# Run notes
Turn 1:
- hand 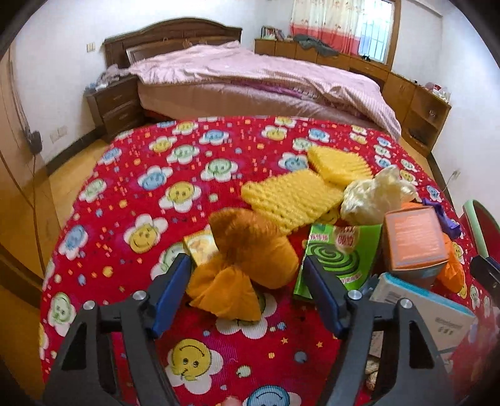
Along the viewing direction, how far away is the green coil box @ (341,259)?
126 mm.
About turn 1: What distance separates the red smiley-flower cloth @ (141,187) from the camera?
181 mm.
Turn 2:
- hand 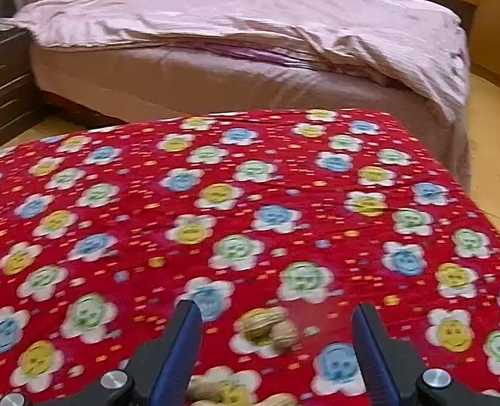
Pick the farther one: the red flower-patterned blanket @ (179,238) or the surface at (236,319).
The red flower-patterned blanket @ (179,238).
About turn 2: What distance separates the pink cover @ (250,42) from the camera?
1009 mm.
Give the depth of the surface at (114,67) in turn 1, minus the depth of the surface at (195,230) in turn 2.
765 mm.
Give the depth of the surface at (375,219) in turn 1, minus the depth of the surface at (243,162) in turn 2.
-251 mm.
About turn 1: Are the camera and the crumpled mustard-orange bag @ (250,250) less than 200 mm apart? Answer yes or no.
Yes.
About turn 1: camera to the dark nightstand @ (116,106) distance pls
1144 mm.
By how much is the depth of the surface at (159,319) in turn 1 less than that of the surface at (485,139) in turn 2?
1572 mm.
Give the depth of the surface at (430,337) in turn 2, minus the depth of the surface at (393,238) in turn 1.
117 mm.
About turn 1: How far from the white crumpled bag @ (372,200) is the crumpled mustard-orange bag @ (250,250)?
107 mm.
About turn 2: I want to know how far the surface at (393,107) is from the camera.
830 mm.
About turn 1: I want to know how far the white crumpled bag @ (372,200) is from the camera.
131 mm.
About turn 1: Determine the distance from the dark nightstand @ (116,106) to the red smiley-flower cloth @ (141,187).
1586 mm.
